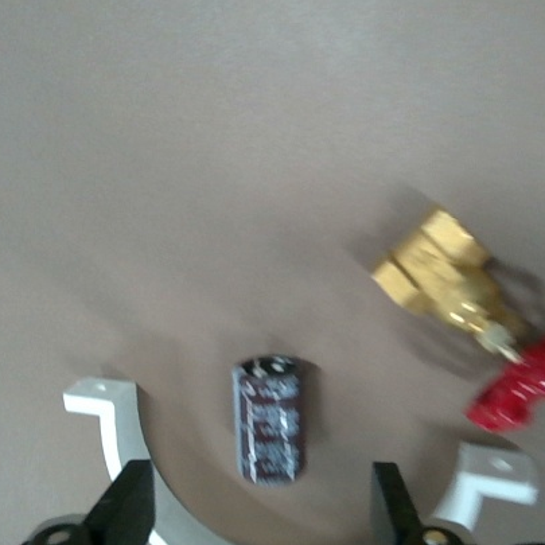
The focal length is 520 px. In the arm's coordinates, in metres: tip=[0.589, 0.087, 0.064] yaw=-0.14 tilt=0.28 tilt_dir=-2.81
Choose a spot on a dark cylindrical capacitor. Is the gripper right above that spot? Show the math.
Dark cylindrical capacitor: pixel (267, 382)
Going straight down, the gripper lands at: (296, 435)
Offset right in the image ≈ -0.011 m
Offset up in the image ≈ 0.022 m
Image right, in the arm's axes = (cos(yaw), sin(yaw)) = (cos(-0.14), sin(-0.14)) = (0.990, -0.140)
Image up, in the arm's axes = (-sin(yaw), cos(yaw)) = (0.140, 0.990)
Move = offset right × image right + offset up × image up = -0.011 × (0.990, -0.140) + 0.022 × (0.140, 0.990) = (-0.008, 0.023) m
Target = tip + move = (0.589, 0.087) + (-0.008, 0.023) = (0.581, 0.110) m
Length of the move = √((-0.008)² + 0.023²) = 0.024 m
Lined up (within 0.02 m)? 0.024 ≥ 0.02, so no
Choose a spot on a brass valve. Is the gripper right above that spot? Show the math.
Brass valve: pixel (431, 275)
Going straight down, the gripper lands at: (296, 435)
Offset right in the image ≈ 0.049 m
Offset up in the image ≈ 0.066 m
Image right, in the arm's axes = (cos(yaw), sin(yaw)) = (cos(-0.14), sin(-0.14)) = (0.990, -0.140)
Image up, in the arm's axes = (-sin(yaw), cos(yaw)) = (0.140, 0.990)
Move = offset right × image right + offset up × image up = 0.049 × (0.990, -0.140) + 0.066 × (0.140, 0.990) = (0.058, 0.058) m
Target = tip + move = (0.589, 0.087) + (0.058, 0.058) = (0.647, 0.145) m
Length of the move = √(0.058² + 0.058²) = 0.082 m
Lined up (within 0.02 m)? 0.082 ≥ 0.02, so no
